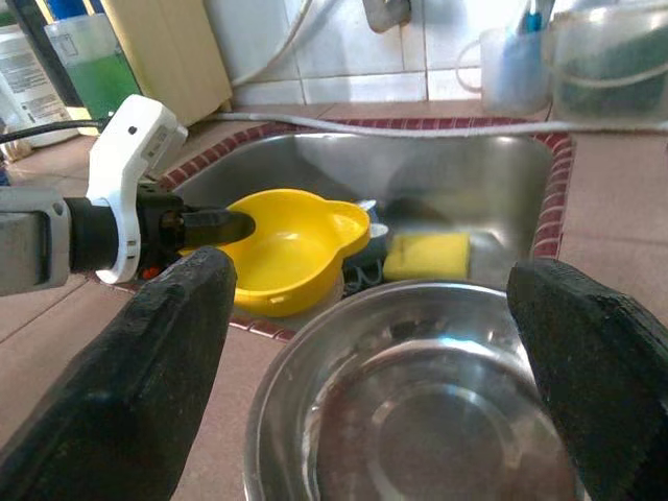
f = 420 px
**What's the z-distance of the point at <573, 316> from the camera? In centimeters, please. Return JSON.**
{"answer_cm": 7.5}

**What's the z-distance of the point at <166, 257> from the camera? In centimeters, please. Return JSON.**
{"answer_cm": 27.8}

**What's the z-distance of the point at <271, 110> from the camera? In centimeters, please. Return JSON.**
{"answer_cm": 64.1}

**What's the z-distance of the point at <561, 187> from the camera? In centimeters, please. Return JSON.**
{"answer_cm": 32.1}

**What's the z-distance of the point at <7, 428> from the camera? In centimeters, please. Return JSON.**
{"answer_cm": 23.0}

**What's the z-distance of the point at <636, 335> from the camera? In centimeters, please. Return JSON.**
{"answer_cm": 6.4}

